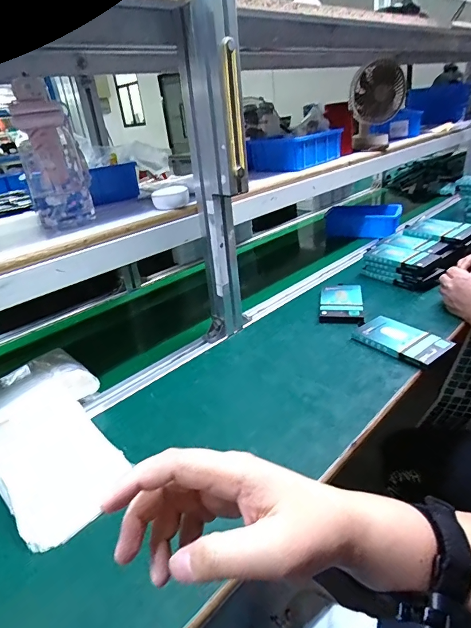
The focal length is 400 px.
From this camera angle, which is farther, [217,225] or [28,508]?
[217,225]

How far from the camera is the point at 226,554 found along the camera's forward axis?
20.0 cm

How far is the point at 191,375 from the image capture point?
0.639 metres

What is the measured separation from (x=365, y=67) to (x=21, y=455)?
1078mm

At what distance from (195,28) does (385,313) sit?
534mm

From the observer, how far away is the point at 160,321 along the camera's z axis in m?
1.234

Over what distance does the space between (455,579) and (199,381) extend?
0.436 metres

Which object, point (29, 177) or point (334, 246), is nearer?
point (29, 177)

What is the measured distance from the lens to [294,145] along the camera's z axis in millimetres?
807

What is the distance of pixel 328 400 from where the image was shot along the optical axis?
0.547 metres

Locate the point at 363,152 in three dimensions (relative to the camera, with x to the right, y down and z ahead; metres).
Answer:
(0.311, -0.392, 0.965)

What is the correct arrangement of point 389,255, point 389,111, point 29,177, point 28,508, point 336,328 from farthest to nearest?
point 389,111 > point 389,255 > point 336,328 > point 29,177 > point 28,508

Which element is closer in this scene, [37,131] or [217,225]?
[37,131]

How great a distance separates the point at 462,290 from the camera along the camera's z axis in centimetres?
68.2

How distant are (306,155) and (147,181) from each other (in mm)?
343

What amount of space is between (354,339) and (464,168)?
1.083 m

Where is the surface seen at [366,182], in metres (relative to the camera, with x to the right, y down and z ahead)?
(0.541, -0.543, 1.638)

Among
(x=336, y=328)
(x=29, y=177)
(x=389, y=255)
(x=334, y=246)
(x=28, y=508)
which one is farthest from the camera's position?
(x=334, y=246)

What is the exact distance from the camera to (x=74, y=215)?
1.887 ft

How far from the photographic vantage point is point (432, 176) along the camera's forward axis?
1437 mm

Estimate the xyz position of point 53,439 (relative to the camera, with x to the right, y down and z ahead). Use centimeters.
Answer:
(-23.4, 16.1, 50.8)

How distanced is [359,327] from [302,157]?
0.383 metres

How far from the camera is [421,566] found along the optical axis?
0.238 metres
